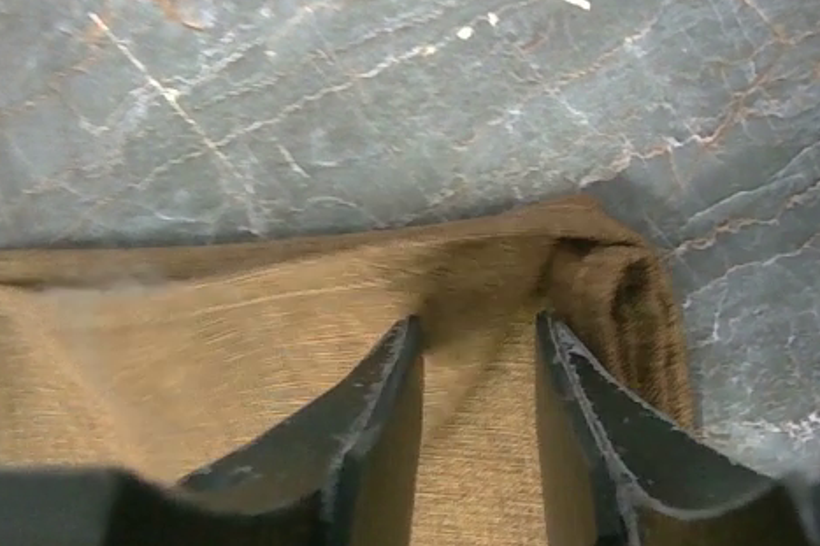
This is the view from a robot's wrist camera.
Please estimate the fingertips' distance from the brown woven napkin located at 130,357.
4.7 inches
